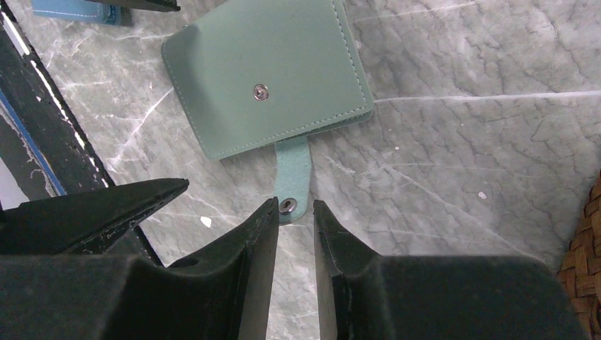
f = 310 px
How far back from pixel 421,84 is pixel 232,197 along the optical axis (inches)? Roughly 2.6 in.
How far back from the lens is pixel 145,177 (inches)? Roughly 9.4 in.
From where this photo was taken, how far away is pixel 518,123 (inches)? Roughly 5.5 in.
